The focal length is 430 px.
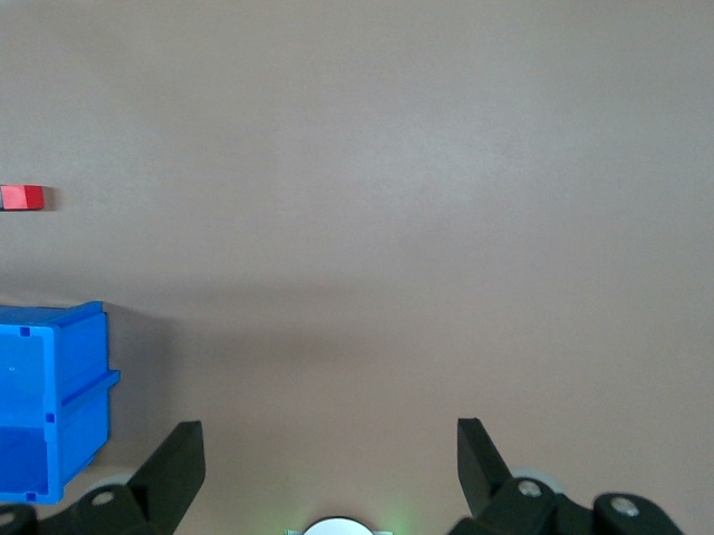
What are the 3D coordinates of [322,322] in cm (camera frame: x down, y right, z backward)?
(8.6, -5.9, -69.6)

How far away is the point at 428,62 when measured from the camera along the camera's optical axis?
0.64 meters

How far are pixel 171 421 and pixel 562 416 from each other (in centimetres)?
65.2

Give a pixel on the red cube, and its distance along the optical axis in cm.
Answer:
[22, 197], 63.9 cm

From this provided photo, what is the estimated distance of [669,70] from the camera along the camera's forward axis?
63.3 cm

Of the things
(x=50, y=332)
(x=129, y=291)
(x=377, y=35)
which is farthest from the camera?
(x=129, y=291)

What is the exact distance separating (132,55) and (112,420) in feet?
1.94

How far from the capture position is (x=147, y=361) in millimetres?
711

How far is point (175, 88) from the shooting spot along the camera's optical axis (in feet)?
2.15

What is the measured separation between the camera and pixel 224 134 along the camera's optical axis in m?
0.66

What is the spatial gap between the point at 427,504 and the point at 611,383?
14.40 inches

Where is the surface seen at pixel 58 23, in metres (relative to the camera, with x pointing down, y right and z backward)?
(-0.371, -0.454, -0.646)

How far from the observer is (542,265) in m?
0.68

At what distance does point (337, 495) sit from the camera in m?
0.73

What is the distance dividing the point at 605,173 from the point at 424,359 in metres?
0.40

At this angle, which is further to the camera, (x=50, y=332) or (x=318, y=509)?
(x=318, y=509)

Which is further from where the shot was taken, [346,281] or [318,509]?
[318,509]

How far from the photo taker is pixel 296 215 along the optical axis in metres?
0.67
